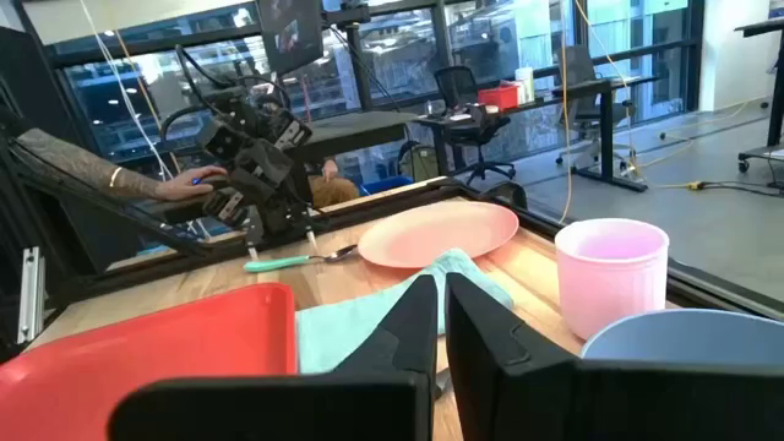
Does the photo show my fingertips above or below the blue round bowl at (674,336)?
In the photo, the fingertips are above the blue round bowl at (674,336).
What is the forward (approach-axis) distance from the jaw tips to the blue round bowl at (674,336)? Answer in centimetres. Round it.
Around 12 cm forward.
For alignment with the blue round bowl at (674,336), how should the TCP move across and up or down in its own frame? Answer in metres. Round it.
It's 0.17 m to the right and 0.11 m down in the gripper's frame.
